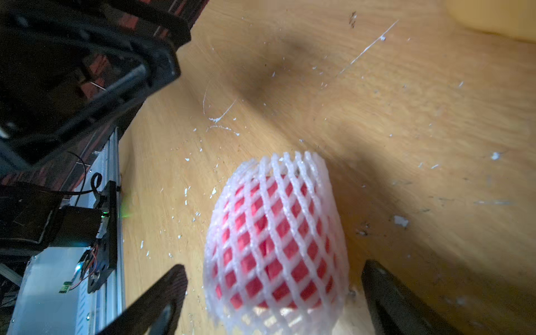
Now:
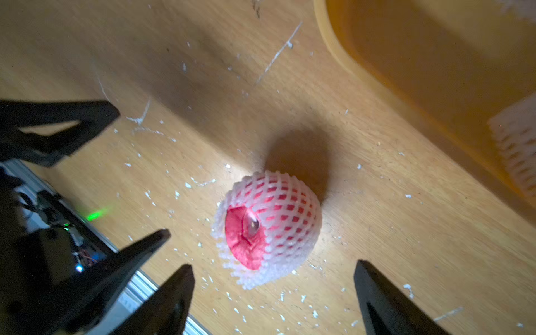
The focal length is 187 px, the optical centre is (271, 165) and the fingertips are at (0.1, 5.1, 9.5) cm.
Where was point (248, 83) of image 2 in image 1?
[330, 76]
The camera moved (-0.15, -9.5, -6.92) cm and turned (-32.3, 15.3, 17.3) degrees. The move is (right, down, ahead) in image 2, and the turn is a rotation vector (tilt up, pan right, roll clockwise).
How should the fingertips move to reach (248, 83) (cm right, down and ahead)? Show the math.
Match in image 1: (330, 76)
Lens distortion: small
Without the rotation = (330, 76) rotated by (32.3, -15.3, -17.3) degrees = (229, -139)
Parallax in y = -139 - 83 = -222 px
Pixels from centre = -139 - 165 = -304 px
Depth = (focal length · move down - pixels from centre · move ahead) / parallax = (187 · (-9.5) - (-304) · (-6.92)) / (-222) = (-1776.5 - 2103.68) / (-222) = -3880.18 / (-222) = 17.5 cm
Right of the camera ≈ -2.1 cm
Down from the camera ≈ -7.2 cm
From the fingertips = (right, down, depth) - fingertips = (-2.1, -7.2, 17.5) - (0.1, 5.1, 9.5) = (-2.2, -12.3, 8.0) cm
If I closed now, would that point be between the fingertips? no
